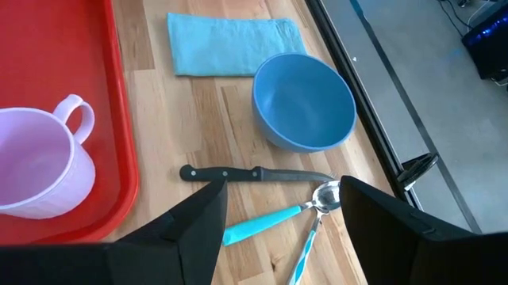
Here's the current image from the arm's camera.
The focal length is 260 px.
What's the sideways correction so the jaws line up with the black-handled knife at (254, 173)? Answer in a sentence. Seen from the wrist camera, the black-handled knife at (254, 173) is offset from the fingertips by 18 millimeters left.
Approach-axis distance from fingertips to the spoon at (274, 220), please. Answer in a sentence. Measured along the approach axis, the fingertips are short of the spoon at (274, 220) by 177 millimeters.
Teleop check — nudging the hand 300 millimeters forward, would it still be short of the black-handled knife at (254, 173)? No.
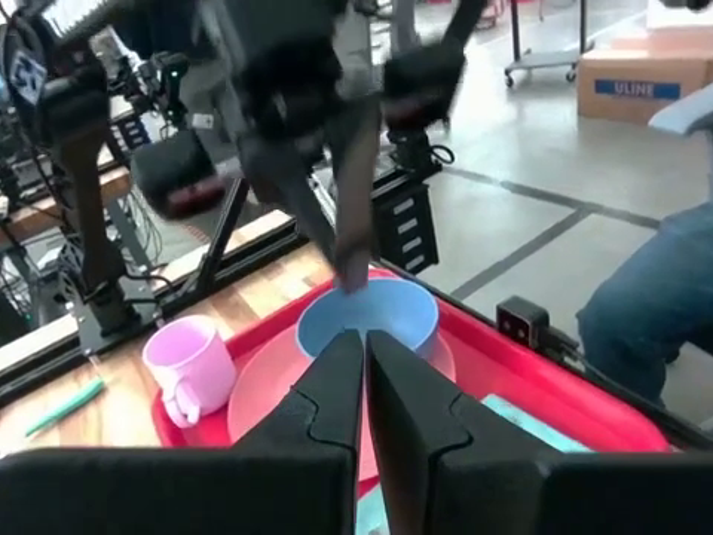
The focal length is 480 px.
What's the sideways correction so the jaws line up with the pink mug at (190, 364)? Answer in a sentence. Seen from the wrist camera, the pink mug at (190, 364) is offset from the fingertips by 153 millimeters left.
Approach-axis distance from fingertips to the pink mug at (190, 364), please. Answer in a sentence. Measured along the approach axis, the fingertips are short of the pink mug at (190, 364) by 349 millimeters.
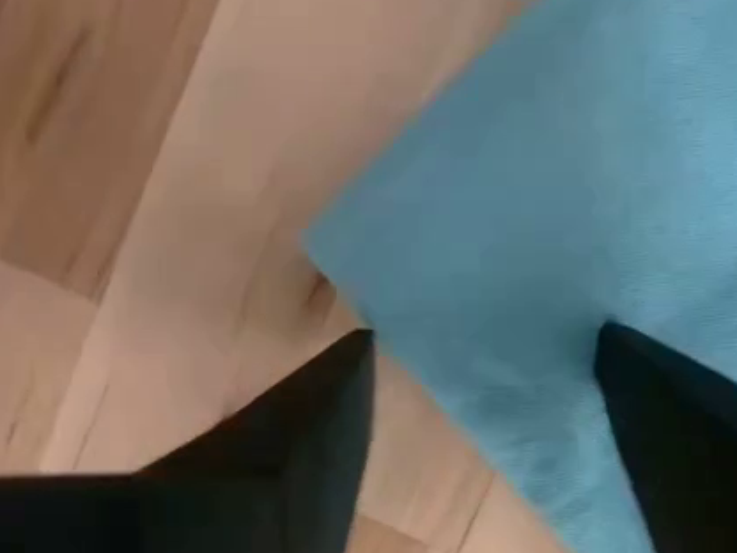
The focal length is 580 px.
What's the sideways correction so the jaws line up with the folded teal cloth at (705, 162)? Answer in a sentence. Seen from the wrist camera, the folded teal cloth at (705, 162) is offset from the fingertips by 34 millimeters right.
